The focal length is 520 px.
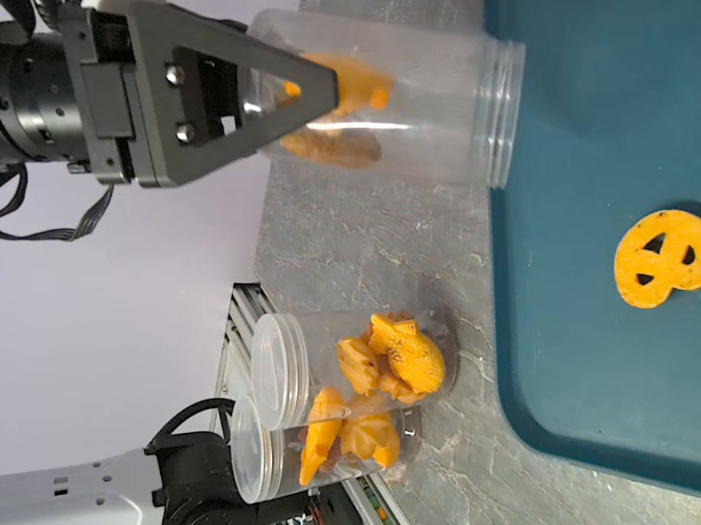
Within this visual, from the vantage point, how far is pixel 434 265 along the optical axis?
0.371 meters

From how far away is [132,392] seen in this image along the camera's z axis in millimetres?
755

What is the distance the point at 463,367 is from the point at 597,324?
110 millimetres

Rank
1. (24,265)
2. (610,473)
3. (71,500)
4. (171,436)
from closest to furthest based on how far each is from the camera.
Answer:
1. (610,473)
2. (71,500)
3. (171,436)
4. (24,265)

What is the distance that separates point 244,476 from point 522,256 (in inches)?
8.74

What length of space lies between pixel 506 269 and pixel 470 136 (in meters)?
0.113

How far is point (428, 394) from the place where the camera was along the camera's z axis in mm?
371

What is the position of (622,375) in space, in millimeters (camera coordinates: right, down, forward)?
(134, 51, 233)

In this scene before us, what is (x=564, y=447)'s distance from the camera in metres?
0.259

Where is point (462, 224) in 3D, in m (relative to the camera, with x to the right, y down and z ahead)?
(0.079, -0.024, 0.345)

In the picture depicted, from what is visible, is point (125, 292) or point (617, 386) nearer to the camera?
point (617, 386)

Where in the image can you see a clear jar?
(435, 106)

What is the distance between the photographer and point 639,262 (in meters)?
0.221

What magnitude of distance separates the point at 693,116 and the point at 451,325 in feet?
0.632

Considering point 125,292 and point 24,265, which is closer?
point 24,265

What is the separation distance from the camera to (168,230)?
68.2cm

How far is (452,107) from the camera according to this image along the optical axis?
0.207 m

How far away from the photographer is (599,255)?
9.73 inches
